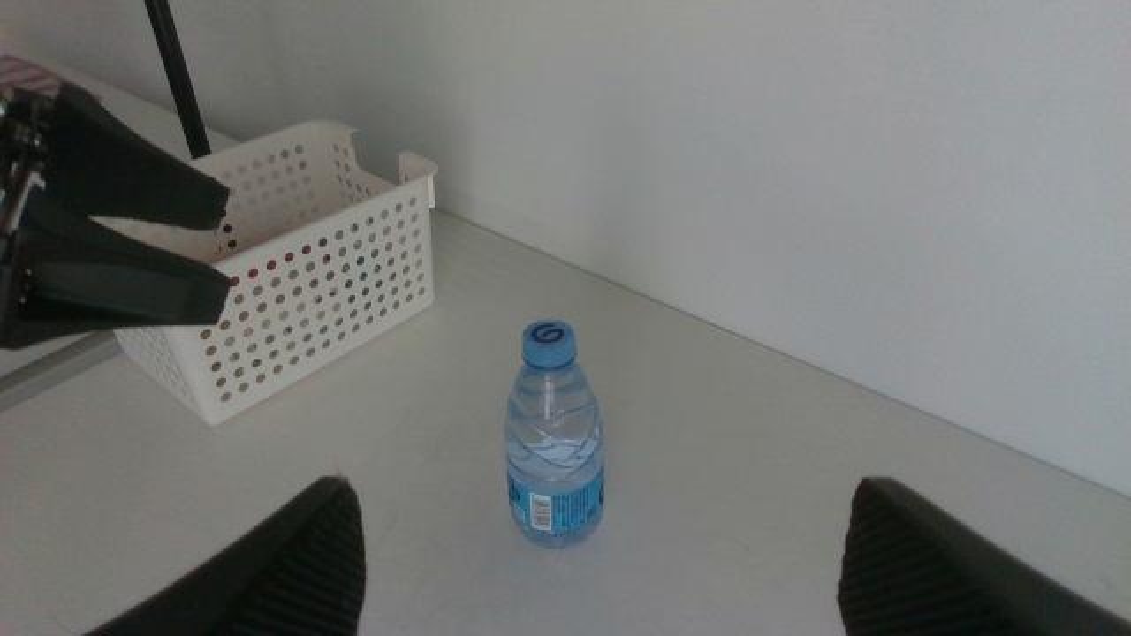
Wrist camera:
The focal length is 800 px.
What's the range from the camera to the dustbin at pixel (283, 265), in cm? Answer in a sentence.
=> The z-distance from the camera to the dustbin at pixel (283, 265) is 60.9 cm.
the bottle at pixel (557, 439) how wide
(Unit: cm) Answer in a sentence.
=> To grasp the bottle at pixel (557, 439), the gripper must open about 6.0 cm.
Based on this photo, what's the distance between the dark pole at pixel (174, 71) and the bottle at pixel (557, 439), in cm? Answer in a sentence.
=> The distance separating the dark pole at pixel (174, 71) and the bottle at pixel (557, 439) is roughly 50.3 cm.
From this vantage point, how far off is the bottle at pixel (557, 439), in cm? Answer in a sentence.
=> Looking through the camera, the bottle at pixel (557, 439) is about 47.2 cm away.
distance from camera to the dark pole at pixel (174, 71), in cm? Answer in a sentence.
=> The distance between the lens and the dark pole at pixel (174, 71) is 70.8 cm.
